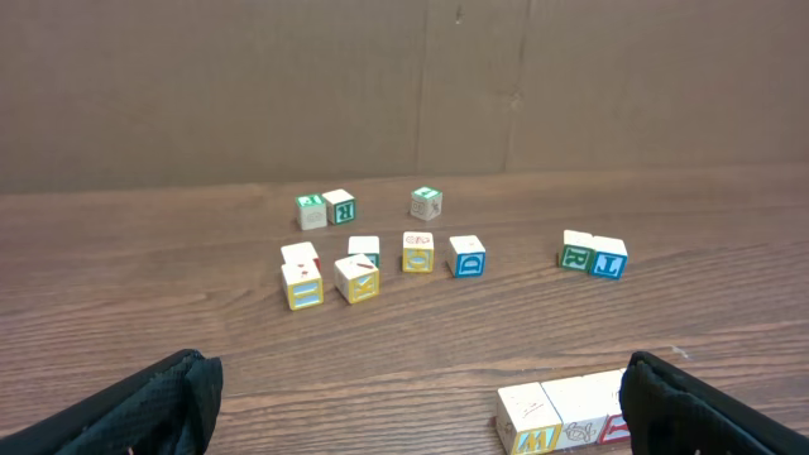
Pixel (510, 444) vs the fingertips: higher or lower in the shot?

lower

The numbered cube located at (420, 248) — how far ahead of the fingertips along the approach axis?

28.8cm

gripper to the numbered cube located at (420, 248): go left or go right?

right

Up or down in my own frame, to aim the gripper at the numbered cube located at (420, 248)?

down

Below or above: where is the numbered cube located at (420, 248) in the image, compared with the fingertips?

above

